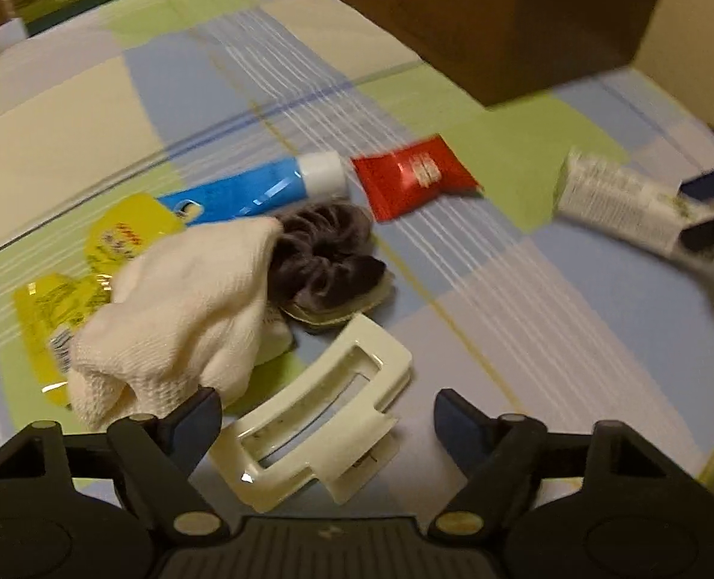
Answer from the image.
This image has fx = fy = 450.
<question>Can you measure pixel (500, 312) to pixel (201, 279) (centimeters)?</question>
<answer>14.5 centimeters</answer>
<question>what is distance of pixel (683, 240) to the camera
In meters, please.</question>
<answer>0.218 meters</answer>
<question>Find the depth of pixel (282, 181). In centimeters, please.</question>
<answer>22.7 centimeters</answer>
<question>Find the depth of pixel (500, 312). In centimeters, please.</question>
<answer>22.0 centimeters</answer>
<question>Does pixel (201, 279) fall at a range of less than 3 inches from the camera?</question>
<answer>no</answer>
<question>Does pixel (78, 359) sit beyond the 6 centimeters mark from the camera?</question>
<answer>yes</answer>
